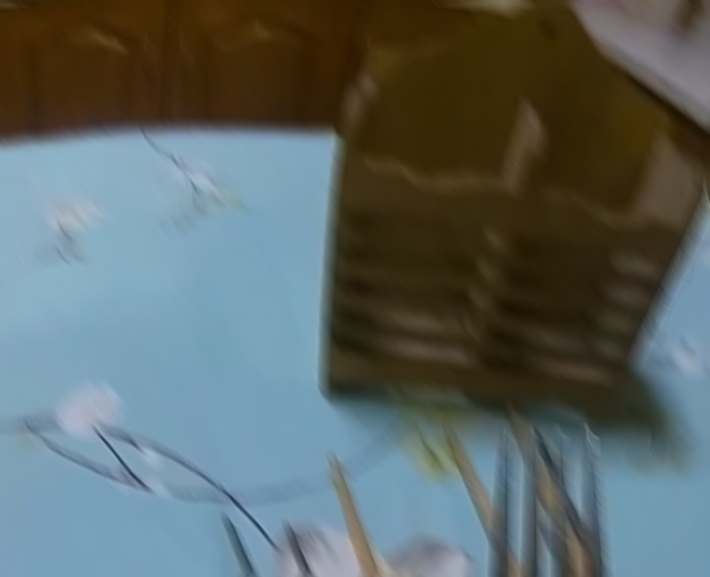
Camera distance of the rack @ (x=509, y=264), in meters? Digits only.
0.262

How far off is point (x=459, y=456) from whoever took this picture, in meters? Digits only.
0.302

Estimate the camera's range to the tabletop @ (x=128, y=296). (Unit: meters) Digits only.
0.386

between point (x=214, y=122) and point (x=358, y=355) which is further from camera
point (x=214, y=122)

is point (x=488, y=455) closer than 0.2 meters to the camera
no

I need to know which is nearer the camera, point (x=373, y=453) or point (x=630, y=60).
point (x=373, y=453)

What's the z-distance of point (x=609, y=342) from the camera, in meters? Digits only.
0.280

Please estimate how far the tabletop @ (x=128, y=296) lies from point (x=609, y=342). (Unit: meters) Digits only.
0.266

